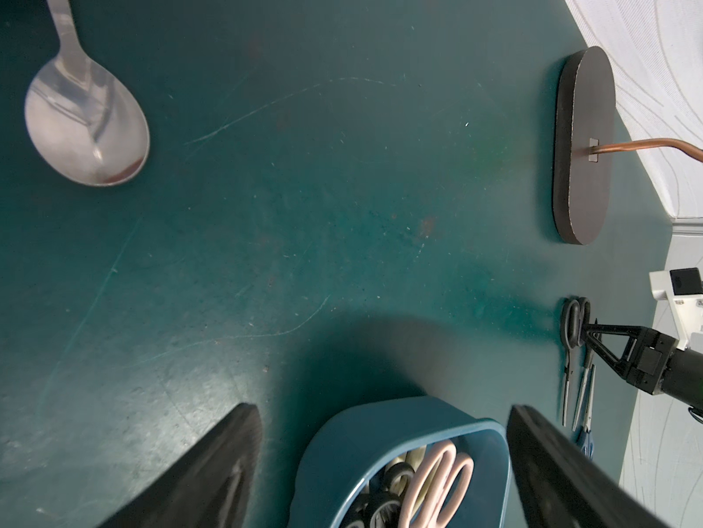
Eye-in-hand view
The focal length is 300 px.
Looking through the camera, the metal spoon is about 11 cm away.
With respect to the fingers, the metal spoon is located on the left.
The up/down move of the end effector in its own frame that lines it up with the metal spoon is 8 cm up.
